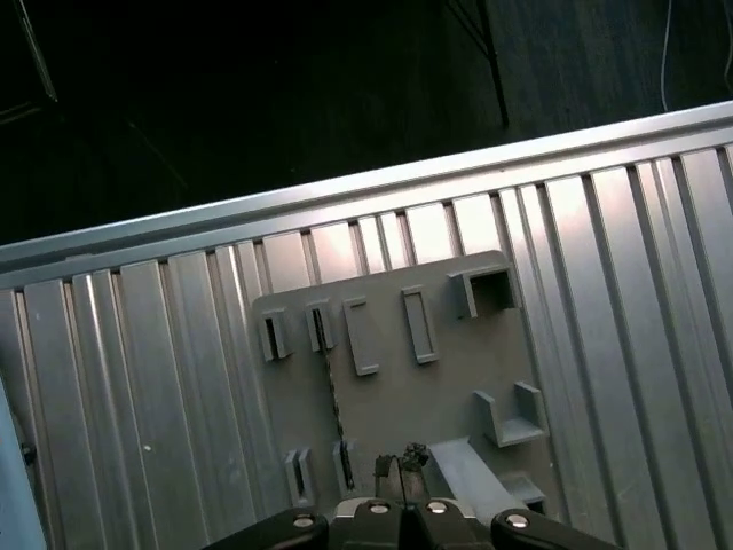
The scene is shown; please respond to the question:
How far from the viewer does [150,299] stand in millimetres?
367

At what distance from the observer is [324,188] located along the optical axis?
0.375 metres

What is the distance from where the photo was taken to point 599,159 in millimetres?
380

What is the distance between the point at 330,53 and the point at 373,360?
44.31 inches

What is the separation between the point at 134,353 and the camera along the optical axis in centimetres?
36.4

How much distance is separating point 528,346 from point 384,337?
0.392 feet

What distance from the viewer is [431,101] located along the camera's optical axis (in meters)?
1.234

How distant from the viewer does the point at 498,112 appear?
1.234 meters

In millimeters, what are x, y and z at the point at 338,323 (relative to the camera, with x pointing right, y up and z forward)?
(-21, -34, 360)

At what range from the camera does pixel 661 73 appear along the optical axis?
1274 mm

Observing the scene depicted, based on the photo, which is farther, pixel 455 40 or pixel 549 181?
pixel 455 40

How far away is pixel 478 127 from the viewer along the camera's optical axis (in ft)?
4.027

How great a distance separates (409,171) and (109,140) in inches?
45.13

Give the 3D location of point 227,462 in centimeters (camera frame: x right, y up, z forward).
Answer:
(-10.9, -14.4, 35.9)

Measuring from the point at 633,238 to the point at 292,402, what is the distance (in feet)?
1.024

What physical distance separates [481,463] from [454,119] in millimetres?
1095

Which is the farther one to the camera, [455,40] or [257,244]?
[455,40]

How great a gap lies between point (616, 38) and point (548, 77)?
243mm

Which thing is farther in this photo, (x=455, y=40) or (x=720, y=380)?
(x=455, y=40)

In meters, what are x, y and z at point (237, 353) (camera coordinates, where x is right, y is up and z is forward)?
(-0.102, -0.058, 0.365)

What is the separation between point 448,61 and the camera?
4.085 feet
